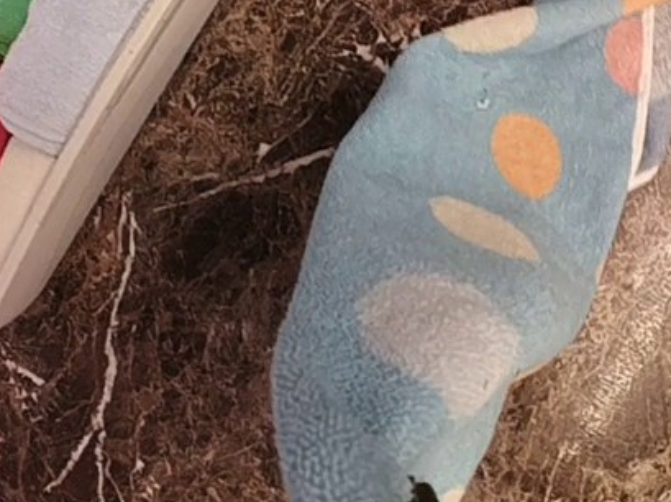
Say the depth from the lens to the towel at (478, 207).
0.246 m
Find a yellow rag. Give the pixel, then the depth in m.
no yellow rag in view
